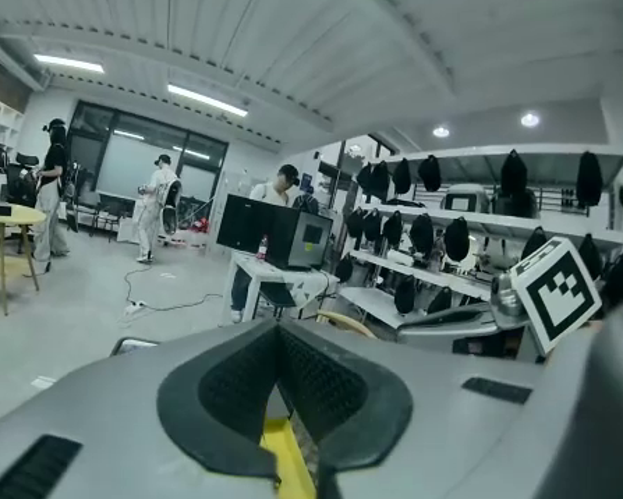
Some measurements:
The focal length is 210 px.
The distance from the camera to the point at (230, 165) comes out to 405 cm.
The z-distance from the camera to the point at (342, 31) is 129 cm.
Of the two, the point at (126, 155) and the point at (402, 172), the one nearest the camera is the point at (402, 172).
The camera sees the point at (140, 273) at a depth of 210 cm.
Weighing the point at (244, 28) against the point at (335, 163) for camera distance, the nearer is the point at (244, 28).
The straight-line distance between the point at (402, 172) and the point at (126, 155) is 478 cm.
